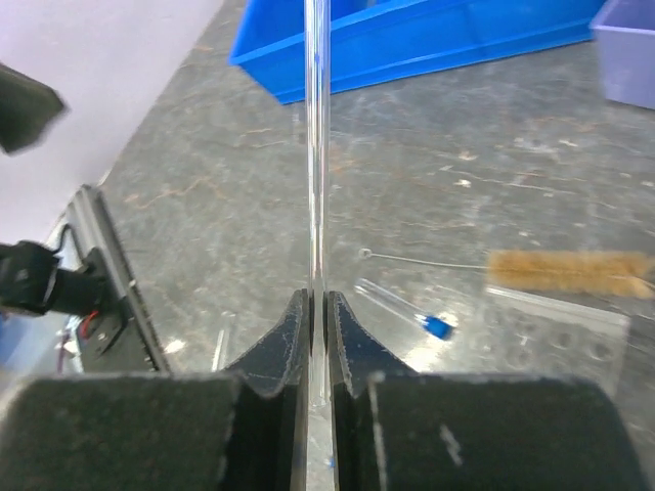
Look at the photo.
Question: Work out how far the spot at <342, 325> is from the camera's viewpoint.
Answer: 4.2 inches

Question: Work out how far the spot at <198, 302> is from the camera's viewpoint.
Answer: 18.5 inches

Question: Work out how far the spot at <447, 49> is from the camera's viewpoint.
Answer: 13.7 inches

